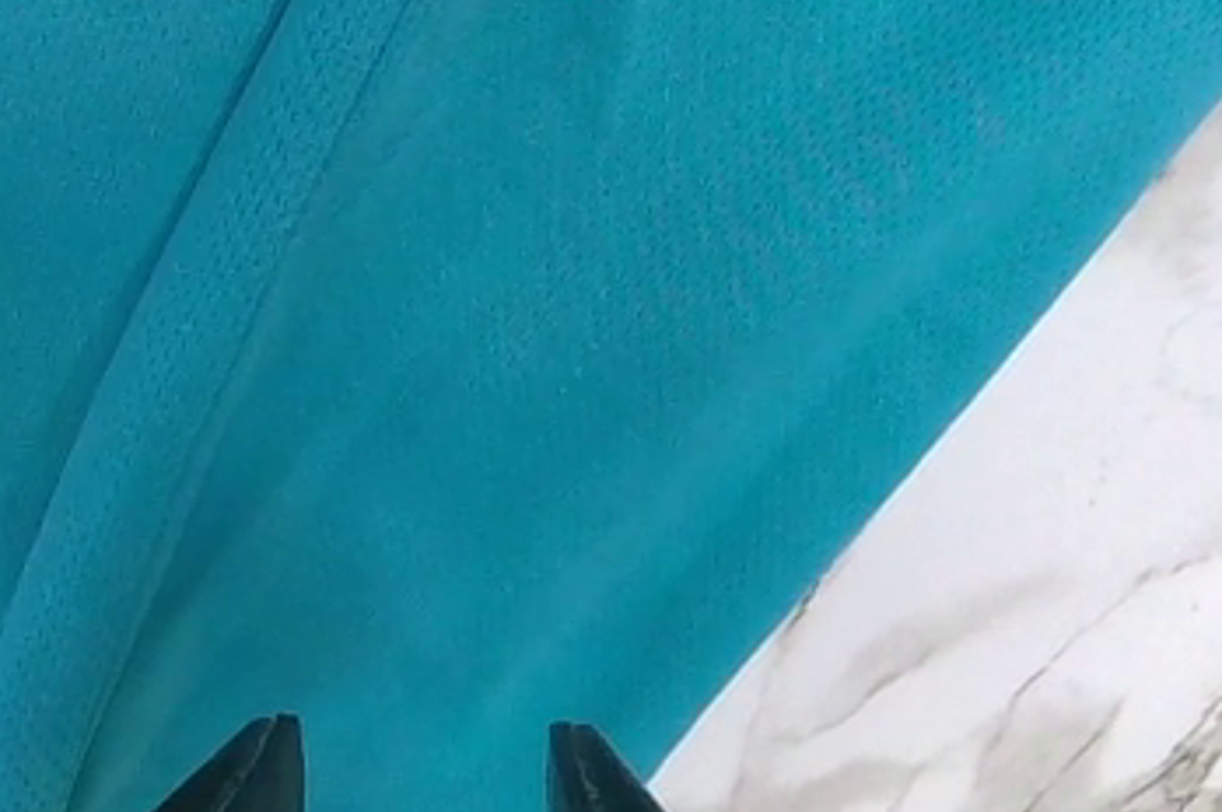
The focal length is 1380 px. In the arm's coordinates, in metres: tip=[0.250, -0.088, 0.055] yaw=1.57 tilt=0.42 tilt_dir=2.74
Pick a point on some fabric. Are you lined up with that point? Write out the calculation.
Fabric: at (57, 250)
Going straight down, the gripper lands at: (384, 594)
Offset right in the image ≈ -0.035 m
Offset up in the image ≈ 0.048 m
Image right, in the arm's axes = (cos(yaw), sin(yaw)) = (cos(1.57), sin(1.57)) = (0.001, 1.000)
Image up, in the arm's axes = (-sin(yaw), cos(yaw)) = (-1.000, 0.001)
Move = offset right * image right + offset up * image up = -0.035 * (0.001, 1.000) + 0.048 * (-1.000, 0.001) = (-0.048, -0.035) m
New position = tip + move = (0.250, -0.088) + (-0.048, -0.035) = (0.202, -0.123) m
Distance to move = sqrt((-0.048)^2 + (-0.035)^2) = 0.059 m
Lined up (within 0.02 m)? 0.059 >= 0.02, so no
